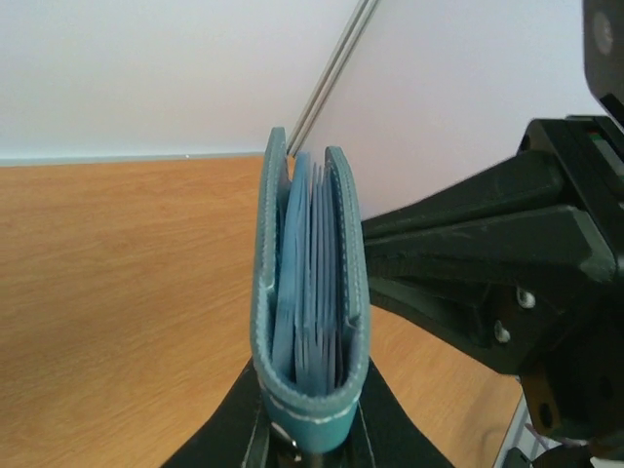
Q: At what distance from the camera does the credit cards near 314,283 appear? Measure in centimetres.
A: 6.7 cm.
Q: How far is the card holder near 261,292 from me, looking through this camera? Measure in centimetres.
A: 6.3 cm.
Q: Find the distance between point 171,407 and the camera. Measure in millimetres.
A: 385 mm.
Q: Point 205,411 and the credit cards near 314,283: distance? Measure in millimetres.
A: 392 mm.
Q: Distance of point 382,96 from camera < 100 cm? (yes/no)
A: Yes.
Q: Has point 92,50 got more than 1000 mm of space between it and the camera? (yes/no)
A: No.
